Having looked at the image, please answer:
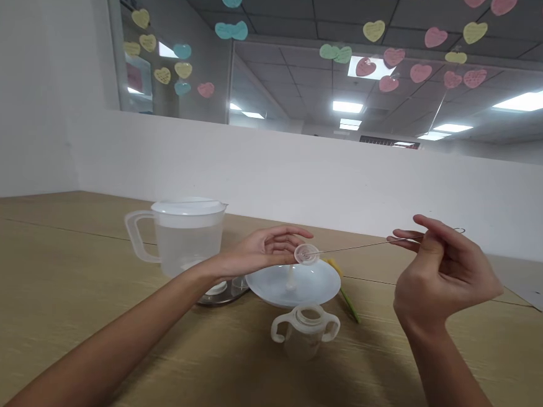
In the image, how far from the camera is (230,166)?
0.971 m

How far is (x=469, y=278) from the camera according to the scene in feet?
0.393

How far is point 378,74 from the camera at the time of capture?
2.371 meters

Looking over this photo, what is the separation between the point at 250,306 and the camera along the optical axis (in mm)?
394

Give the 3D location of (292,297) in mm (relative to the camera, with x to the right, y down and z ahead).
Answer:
(46, 255, 394)

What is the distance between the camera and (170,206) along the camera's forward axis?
17.18 inches

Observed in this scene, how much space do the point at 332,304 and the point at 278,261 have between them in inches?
10.61

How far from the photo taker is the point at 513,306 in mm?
394

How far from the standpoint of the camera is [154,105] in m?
2.009

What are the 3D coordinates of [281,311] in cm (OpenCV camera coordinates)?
(2.1, 27.8, 37.7)

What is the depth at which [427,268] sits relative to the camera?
0.135 meters

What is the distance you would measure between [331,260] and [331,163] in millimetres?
642

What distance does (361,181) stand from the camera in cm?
89.1

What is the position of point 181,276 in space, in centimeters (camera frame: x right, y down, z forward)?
(-9.7, 10.8, 23.8)
